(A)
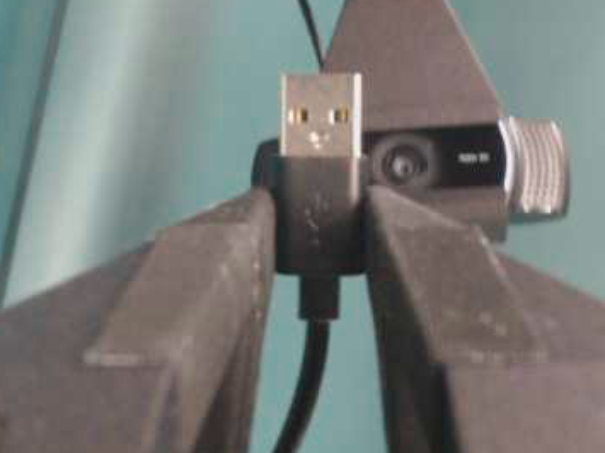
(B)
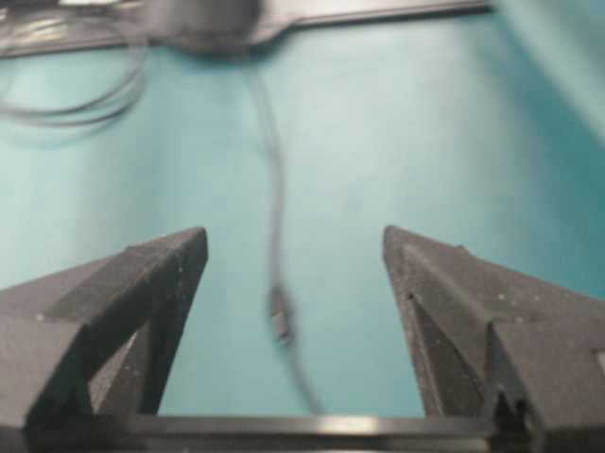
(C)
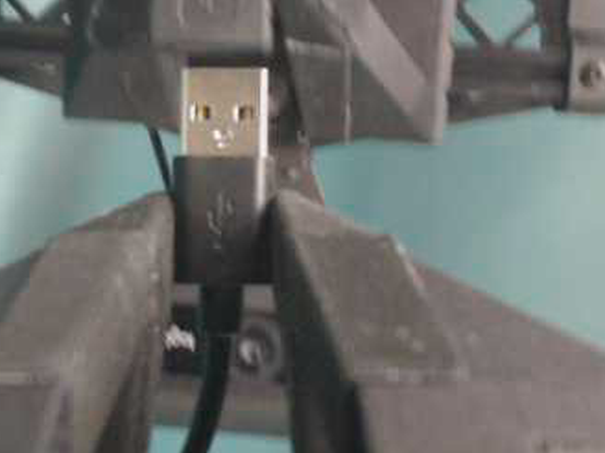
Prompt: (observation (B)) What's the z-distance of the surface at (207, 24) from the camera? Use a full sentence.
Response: The distance between the lens and the surface at (207, 24) is 19.8 inches.

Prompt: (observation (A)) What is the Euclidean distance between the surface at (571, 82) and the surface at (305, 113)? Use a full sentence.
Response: distance from the surface at (571, 82) to the surface at (305, 113) is roughly 19.6 inches

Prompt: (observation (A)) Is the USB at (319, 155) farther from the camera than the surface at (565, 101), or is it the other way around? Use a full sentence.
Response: Of the pair the USB at (319, 155) and the surface at (565, 101), the one farther out is the surface at (565, 101).

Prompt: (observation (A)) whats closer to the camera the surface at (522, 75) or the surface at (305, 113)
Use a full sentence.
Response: In the depth comparison of the surface at (522, 75) and the surface at (305, 113), the closer one is the surface at (305, 113).

